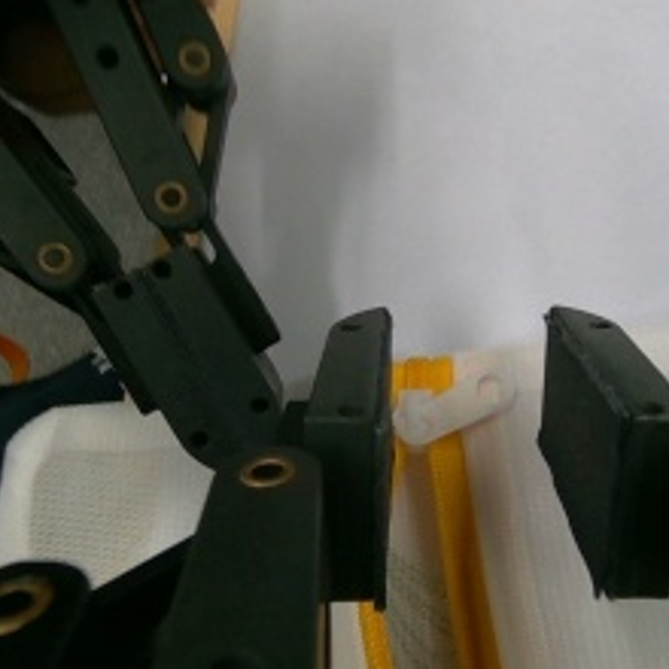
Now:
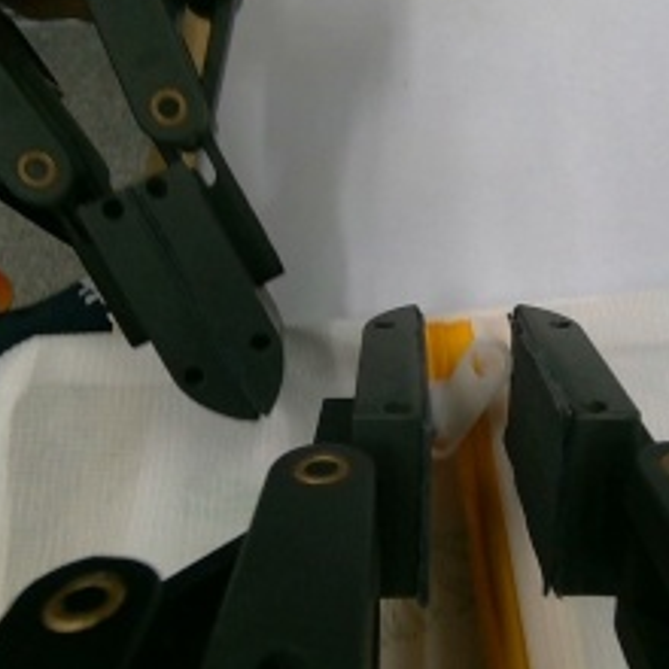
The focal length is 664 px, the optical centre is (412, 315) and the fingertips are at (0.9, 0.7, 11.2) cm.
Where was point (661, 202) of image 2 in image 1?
[639, 255]
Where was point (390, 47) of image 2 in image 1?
[376, 126]
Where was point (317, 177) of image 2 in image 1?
[312, 249]
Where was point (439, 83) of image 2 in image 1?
[422, 157]
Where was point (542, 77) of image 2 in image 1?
[519, 146]
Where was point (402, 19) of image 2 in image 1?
[387, 101]
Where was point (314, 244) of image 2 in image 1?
[311, 314]
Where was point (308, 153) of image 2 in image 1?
[303, 227]
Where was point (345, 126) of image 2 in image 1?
[336, 200]
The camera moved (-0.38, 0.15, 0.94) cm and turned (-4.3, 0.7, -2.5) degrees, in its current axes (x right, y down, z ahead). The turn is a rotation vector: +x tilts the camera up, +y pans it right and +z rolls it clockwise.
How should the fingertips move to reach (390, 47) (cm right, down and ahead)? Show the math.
Same point in image 1: (376, 126)
Lens distortion: small
With the camera's turn undone = (376, 126) rotated by (4.3, -0.7, 2.5) degrees = (376, 69)
Shift in y = 69 − 47 = 22 px
Pixels from centre = 69 − 315 = -246 px
Depth = (focal length × move down − pixels from centre × move ahead) / shift = (664 × 0.15 − (-246) × 0.94) / 22 = (99.6 − (-231.24)) / 22 = 330.84 / 22 = 15.0 cm
Right of the camera = (x − centre x) × depth / focal length = (390 − 412) × 15.0 / 664 = -0.5 cm
Down from the camera = (y − centre y) × depth / focal length = (47 − 315) × 15.0 / 664 = -6.1 cm
Offset = (right, down, depth) − fingertips = (-0.5, -6.1, 15.0) − (0.9, 0.7, 11.2) = (-1.4, -6.8, 3.8) cm
Would the fingertips close on that exact spot? no
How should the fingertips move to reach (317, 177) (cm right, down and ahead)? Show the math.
Same point in image 1: (312, 249)
Lens distortion: small
With the camera's turn undone = (312, 249) rotated by (4.3, -0.7, 2.5) degrees = (307, 193)
Shift in y = 193 − 177 = 16 px
Pixels from centre = 193 − 315 = -122 px
Depth = (focal length × move down − pixels from centre × move ahead) / shift = (664 × 0.15 − (-122) × 0.94) / 16 = (99.6 − (-114.68)) / 16 = 214.28 / 16 = 13.4 cm
Right of the camera = (x − centre x) × depth / focal length = (317 − 412) × 13.4 / 664 = -1.9 cm
Down from the camera = (y − centre y) × depth / focal length = (177 − 315) × 13.4 / 664 = -2.8 cm
Offset = (right, down, depth) − fingertips = (-1.9, -2.8, 13.4) − (0.9, 0.7, 11.2) = (-2.8, -3.5, 2.2) cm
Would the fingertips close on that exact spot? no
